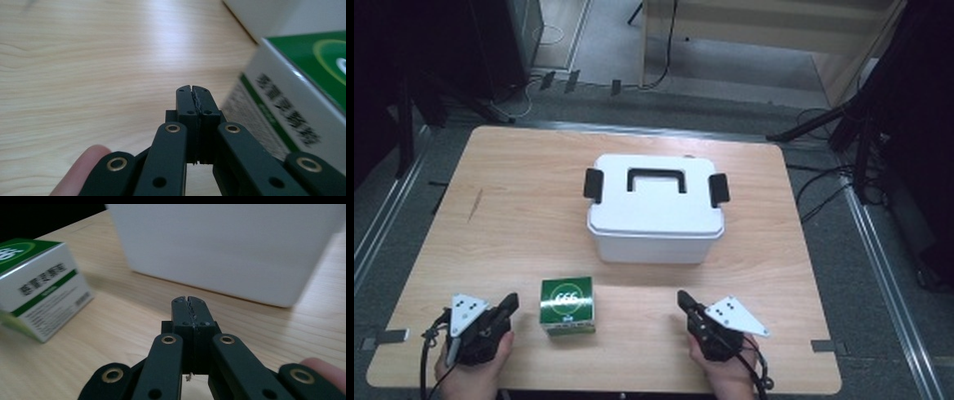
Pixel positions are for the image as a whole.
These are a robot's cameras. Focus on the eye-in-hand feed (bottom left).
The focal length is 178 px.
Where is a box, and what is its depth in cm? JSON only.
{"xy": [38, 290], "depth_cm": 16.4}
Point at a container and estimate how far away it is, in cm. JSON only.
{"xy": [228, 249], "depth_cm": 16.2}
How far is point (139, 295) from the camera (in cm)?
22.2
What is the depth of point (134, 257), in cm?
23.8
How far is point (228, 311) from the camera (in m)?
0.182
